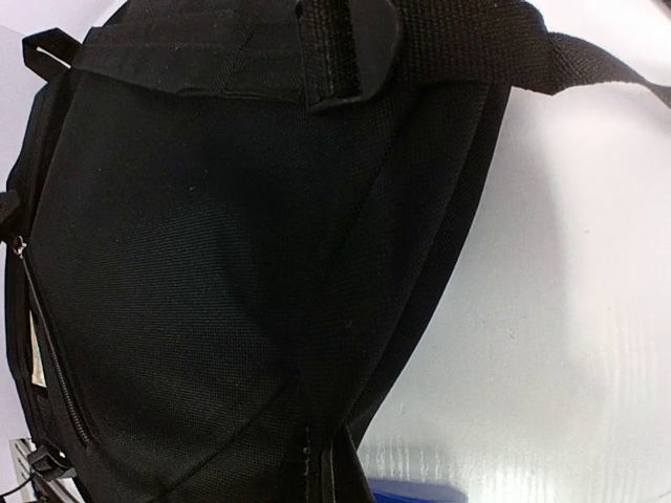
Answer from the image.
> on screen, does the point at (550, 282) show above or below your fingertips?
Above
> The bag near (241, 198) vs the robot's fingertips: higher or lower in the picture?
Higher
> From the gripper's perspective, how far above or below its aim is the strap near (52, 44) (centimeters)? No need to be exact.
Up: 16cm
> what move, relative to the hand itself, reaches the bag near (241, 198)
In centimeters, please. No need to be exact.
Left: 4cm, up: 4cm and forward: 9cm
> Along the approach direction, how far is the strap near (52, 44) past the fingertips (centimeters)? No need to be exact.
25cm
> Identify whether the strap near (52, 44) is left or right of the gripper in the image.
Left
